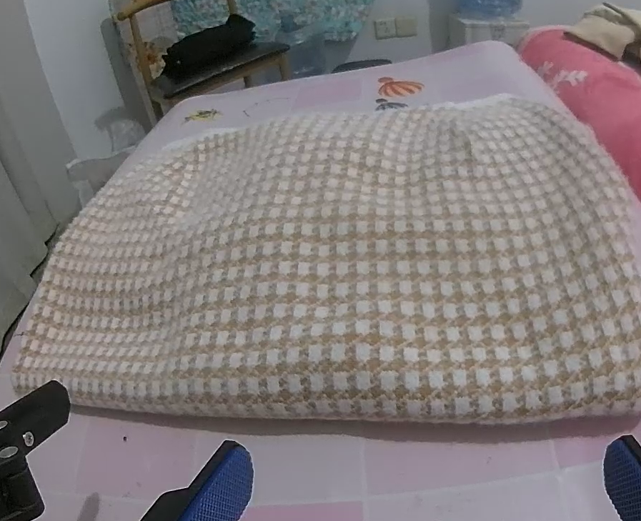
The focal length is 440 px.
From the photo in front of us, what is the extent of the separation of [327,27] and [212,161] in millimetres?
1505

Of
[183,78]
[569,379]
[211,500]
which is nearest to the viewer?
[211,500]

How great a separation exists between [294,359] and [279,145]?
17.8 cm

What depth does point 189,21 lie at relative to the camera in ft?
5.31

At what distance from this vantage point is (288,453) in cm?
21.4

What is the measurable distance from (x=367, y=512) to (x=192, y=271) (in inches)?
6.97

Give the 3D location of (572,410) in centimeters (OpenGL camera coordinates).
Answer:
(11.5, -6.8, -16.9)

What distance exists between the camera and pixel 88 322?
0.30 metres

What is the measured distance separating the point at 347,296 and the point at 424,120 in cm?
18.1

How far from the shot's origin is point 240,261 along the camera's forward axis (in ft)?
0.85

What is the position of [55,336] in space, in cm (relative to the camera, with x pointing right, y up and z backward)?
(-21.4, -4.8, -29.8)

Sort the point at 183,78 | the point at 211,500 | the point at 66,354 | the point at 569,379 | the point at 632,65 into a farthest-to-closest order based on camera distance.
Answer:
the point at 183,78 > the point at 632,65 > the point at 66,354 > the point at 569,379 > the point at 211,500

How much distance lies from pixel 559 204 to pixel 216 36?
50.25 inches

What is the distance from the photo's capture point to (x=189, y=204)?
343 millimetres

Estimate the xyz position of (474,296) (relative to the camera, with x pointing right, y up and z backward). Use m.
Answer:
(0.079, -0.018, -0.217)

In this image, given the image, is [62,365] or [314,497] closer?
[314,497]

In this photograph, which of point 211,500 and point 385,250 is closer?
point 211,500

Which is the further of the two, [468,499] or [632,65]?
[632,65]

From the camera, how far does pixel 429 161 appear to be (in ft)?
0.94

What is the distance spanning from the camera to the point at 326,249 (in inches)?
9.88

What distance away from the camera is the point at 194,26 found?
1641 mm

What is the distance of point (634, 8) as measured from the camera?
50.53 inches

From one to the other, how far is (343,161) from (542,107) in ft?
0.56
